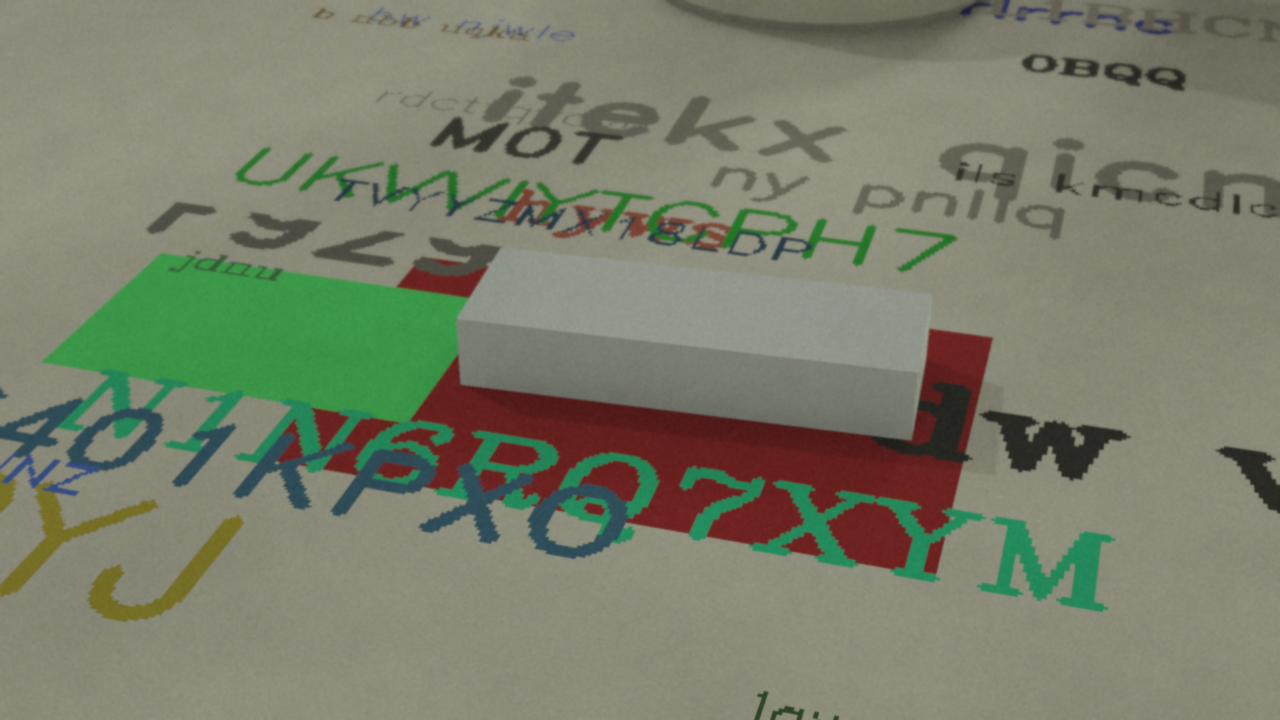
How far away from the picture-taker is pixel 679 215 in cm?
40.4

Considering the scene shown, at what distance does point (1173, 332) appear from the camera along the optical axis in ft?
1.178

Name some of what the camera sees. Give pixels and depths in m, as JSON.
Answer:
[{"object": "block", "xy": [698, 341], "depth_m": 0.328}]

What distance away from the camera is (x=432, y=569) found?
11.60 inches

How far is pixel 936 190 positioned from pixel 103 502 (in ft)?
0.670

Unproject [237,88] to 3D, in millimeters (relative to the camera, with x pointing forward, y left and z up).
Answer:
(467, 106, 72)

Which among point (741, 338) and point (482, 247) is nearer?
point (741, 338)

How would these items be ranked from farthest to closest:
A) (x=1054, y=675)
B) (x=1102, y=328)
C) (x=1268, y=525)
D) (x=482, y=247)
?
(x=482, y=247) → (x=1102, y=328) → (x=1268, y=525) → (x=1054, y=675)

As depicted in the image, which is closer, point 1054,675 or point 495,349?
point 1054,675

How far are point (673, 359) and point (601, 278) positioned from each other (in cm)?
2.9

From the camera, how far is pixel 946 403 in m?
0.337

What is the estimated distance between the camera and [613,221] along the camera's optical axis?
40.1cm

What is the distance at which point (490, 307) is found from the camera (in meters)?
0.339

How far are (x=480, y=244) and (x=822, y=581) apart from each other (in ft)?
0.443

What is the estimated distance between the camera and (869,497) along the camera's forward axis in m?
0.311

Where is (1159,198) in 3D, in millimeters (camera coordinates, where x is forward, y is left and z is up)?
(410, -120, 37)

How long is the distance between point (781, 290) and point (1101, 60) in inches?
7.15

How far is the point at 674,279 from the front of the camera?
1.142ft
